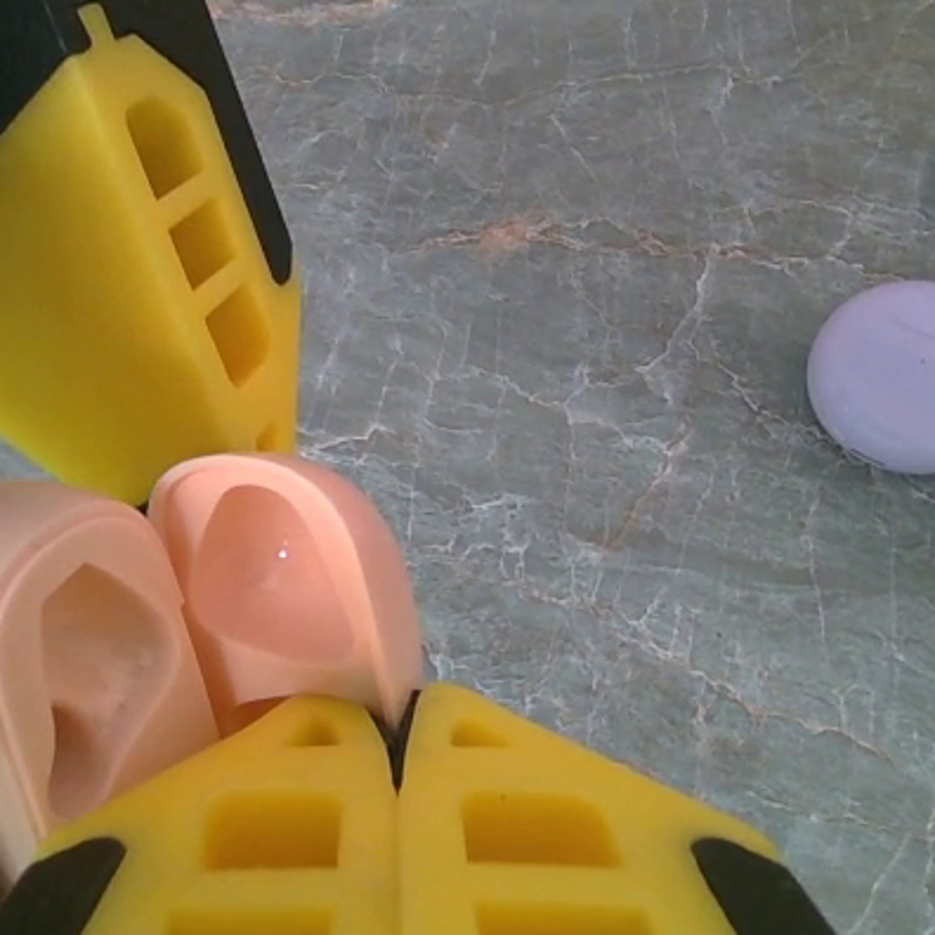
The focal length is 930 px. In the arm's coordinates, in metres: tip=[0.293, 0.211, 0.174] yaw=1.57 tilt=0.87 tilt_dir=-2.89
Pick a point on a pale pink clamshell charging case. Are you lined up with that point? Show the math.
Pale pink clamshell charging case: pixel (12, 674)
Spot straight below the gripper: (585, 746)
Offset right in the image ≈ -0.019 m
Offset up in the image ≈ 0.003 m
Image right, in the arm's axes = (cos(yaw), sin(yaw)) = (cos(1.57), sin(1.57)) = (0.001, 1.000)
Image up, in the arm's axes = (-sin(yaw), cos(yaw)) = (-1.000, 0.001)
Move = offset right · image right + offset up · image up = -0.019 · (0.001, 1.000) + 0.003 · (-1.000, 0.001) = (-0.003, -0.019) m
Target = tip + move = (0.293, 0.211) + (-0.003, -0.019) = (0.290, 0.192) m
Distance to move = √((-0.003)² + (-0.019)²) = 0.019 m
Lined up (within 0.02 m)? 0.019 < 0.02, so yes
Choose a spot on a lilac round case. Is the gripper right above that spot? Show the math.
Lilac round case: pixel (917, 362)
Spot straight below the gripper: (585, 746)
Offset right in the image ≈ 0.090 m
Offset up in the image ≈ 0.086 m
Image right, in the arm's axes = (cos(yaw), sin(yaw)) = (cos(1.57), sin(1.57)) = (0.001, 1.000)
Image up, in the arm's axes = (-sin(yaw), cos(yaw)) = (-1.000, 0.001)
Move = offset right · image right + offset up · image up = 0.090 · (0.001, 1.000) + 0.086 · (-1.000, 0.001) = (-0.086, 0.090) m
Target = tip + move = (0.293, 0.211) + (-0.086, 0.090) = (0.207, 0.301) m
Distance to move = √((-0.086)² + 0.090²) = 0.124 m
Lined up (within 0.02 m)? 0.124 ≥ 0.02, so no
